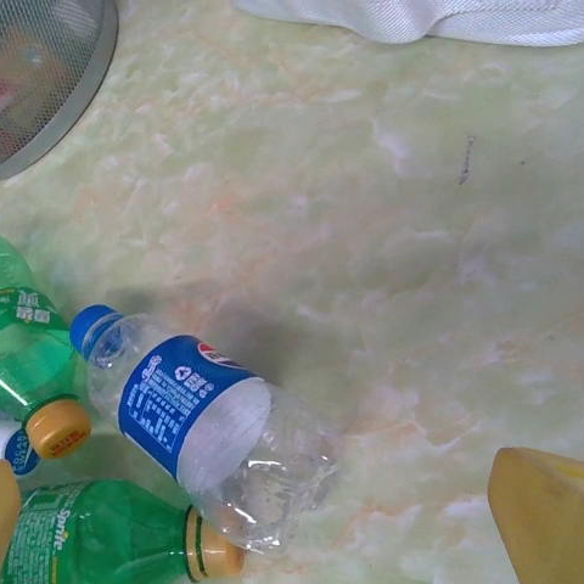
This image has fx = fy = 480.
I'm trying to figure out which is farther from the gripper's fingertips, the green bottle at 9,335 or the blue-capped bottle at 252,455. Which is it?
the green bottle
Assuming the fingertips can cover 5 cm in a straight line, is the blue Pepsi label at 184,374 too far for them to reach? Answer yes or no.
yes
